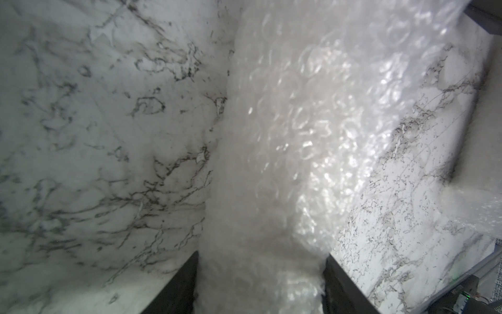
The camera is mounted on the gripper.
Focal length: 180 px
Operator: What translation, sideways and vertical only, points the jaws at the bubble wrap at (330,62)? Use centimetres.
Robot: 2.5 cm right and 8.8 cm up to line up with the bubble wrap at (330,62).
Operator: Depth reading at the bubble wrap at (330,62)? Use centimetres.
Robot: Roughly 5.7 cm from the viewpoint.
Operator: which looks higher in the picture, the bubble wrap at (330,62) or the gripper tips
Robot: The bubble wrap at (330,62) is higher in the picture.
